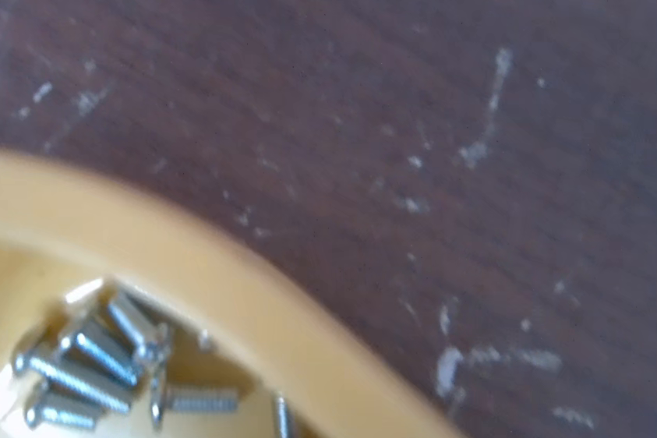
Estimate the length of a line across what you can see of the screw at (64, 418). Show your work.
Actual span ≈ 1.3 cm
Edge pixels: (27, 400), (90, 430)
Span in the image = √((90 − 27)² + (430 − 400)²) = 70 px
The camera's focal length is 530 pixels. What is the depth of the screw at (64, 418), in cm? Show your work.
Depth = focal length × actual span / span in the image = 530 × 1.3 / 70 = 9.8 cm
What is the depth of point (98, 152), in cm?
10.2
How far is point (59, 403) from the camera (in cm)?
9.8
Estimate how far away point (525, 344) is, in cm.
9.9
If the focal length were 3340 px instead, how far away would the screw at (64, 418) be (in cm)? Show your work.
Depth = focal length × actual span / span in the image = 3340 × 1.3 / 70 = 62.0 cm
